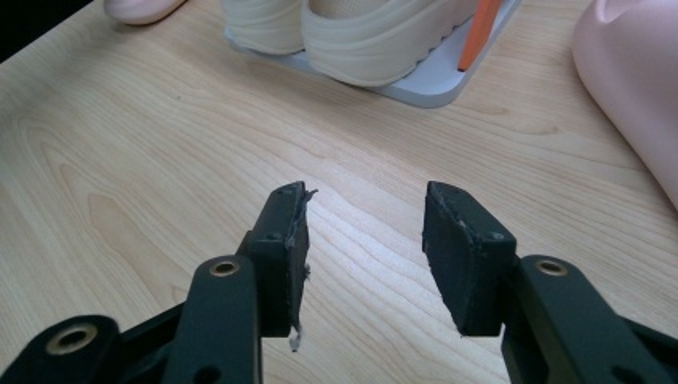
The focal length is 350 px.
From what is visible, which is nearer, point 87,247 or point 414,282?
point 414,282

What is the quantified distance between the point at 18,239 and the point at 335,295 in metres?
0.262

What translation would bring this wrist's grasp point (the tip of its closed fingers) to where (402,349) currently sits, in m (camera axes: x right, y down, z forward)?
(0.023, 0.073, 0.061)

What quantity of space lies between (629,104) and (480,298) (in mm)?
190

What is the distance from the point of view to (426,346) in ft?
0.565

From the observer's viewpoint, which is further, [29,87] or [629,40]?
[29,87]

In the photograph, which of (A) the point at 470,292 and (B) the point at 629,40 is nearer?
(A) the point at 470,292

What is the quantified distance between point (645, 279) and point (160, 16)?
1.601 ft

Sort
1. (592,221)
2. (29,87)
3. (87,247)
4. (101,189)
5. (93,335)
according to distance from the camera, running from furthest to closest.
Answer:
(29,87), (101,189), (87,247), (592,221), (93,335)

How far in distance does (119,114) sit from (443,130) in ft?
0.972

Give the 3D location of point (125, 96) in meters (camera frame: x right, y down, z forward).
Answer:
(-0.210, -0.094, 0.342)

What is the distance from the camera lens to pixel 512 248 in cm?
7.1

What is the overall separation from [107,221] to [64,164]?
0.096 metres

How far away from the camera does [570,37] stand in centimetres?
25.8

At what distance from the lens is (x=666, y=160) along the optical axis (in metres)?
0.176

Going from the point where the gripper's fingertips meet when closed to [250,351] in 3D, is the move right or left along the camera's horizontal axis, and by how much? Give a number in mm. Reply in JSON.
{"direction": "left", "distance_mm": 22}

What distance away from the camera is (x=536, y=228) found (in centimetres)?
19.0

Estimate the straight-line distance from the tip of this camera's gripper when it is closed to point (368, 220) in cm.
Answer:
10.4

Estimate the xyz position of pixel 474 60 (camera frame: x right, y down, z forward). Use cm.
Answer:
(9.7, -9.4, 24.7)

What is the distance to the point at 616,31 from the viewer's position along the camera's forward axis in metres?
0.198

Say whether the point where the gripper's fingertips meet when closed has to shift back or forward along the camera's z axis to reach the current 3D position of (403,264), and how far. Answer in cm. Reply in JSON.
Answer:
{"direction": "forward", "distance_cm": 8.3}

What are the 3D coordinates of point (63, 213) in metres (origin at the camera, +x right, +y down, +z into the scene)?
(-0.220, 0.018, 0.276)

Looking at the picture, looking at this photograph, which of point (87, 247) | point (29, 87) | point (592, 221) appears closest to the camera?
point (592, 221)

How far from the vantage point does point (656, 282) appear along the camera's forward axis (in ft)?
0.541

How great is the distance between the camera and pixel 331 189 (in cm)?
23.2

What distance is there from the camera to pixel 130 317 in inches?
8.47

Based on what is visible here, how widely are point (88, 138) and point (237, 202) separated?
186 mm
